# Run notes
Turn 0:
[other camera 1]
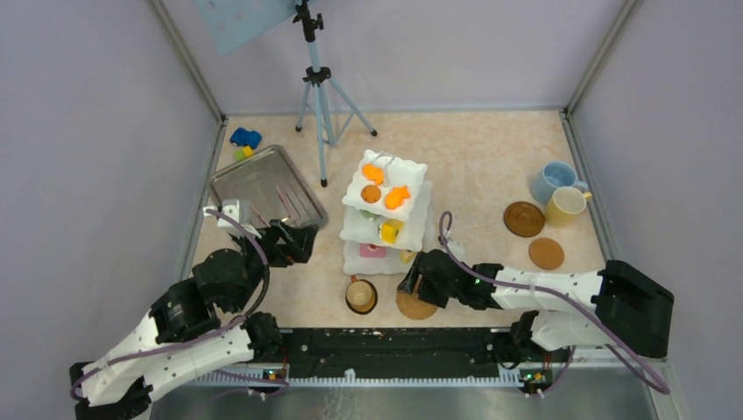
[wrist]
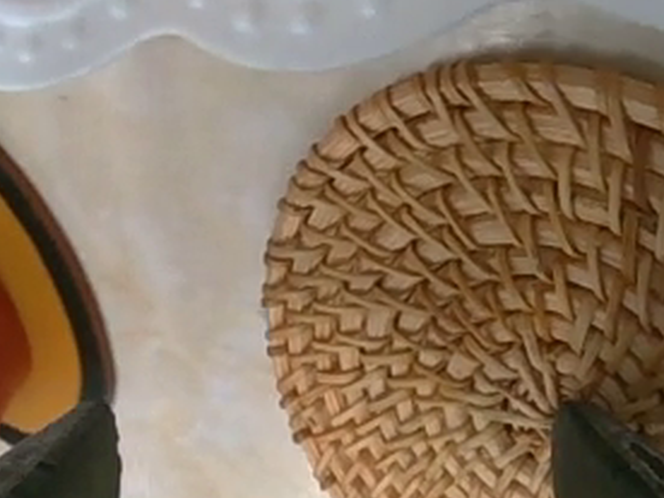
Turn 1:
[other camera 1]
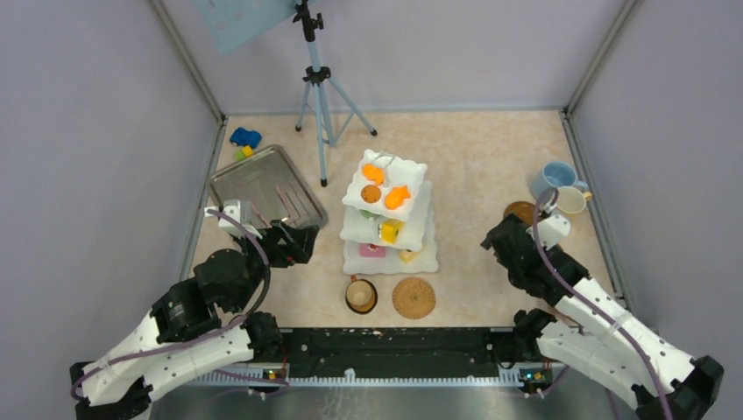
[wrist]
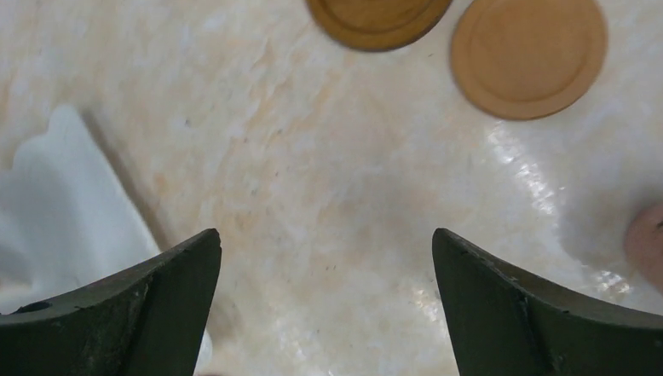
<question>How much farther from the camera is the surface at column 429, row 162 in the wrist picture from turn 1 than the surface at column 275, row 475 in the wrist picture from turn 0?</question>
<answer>4.8cm</answer>
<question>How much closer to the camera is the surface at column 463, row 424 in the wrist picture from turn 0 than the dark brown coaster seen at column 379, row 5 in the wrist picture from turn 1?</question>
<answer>9.3cm</answer>
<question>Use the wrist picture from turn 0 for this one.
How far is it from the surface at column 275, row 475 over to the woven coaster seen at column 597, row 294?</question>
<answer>approx. 9.1cm</answer>
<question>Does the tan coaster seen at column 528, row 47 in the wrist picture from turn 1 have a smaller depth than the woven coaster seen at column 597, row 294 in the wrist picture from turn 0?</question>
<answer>nope</answer>
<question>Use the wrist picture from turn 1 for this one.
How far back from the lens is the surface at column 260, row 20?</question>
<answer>approx. 28.5cm</answer>
